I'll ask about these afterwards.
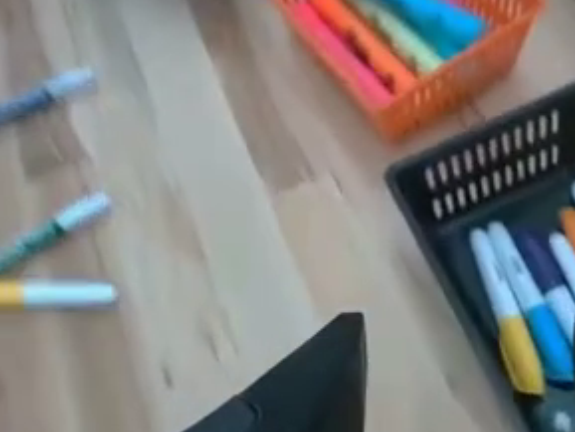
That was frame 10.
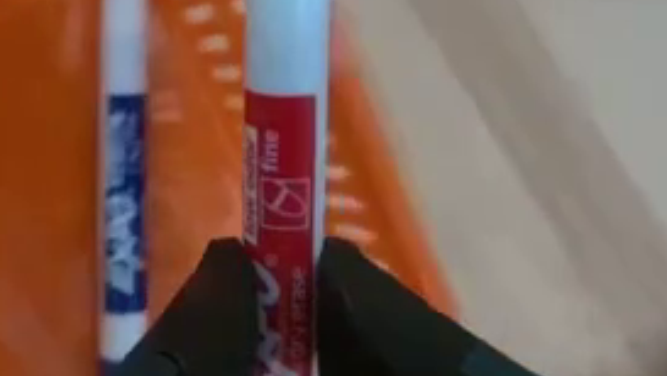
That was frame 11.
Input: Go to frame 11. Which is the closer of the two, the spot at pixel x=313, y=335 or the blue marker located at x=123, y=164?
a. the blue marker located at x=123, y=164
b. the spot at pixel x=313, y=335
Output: b
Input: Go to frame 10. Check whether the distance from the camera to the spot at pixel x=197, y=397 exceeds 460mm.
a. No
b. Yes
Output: a
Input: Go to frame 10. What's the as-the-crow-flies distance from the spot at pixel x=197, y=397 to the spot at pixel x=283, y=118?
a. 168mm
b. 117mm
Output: a
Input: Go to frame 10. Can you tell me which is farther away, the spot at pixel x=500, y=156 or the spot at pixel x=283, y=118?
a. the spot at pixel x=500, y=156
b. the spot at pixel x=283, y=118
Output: b
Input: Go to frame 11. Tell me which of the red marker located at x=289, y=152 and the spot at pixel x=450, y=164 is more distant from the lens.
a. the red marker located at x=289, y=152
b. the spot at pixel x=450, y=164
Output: b
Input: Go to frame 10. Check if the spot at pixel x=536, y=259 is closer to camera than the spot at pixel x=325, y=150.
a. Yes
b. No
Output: a
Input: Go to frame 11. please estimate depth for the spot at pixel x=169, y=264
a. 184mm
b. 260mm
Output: a
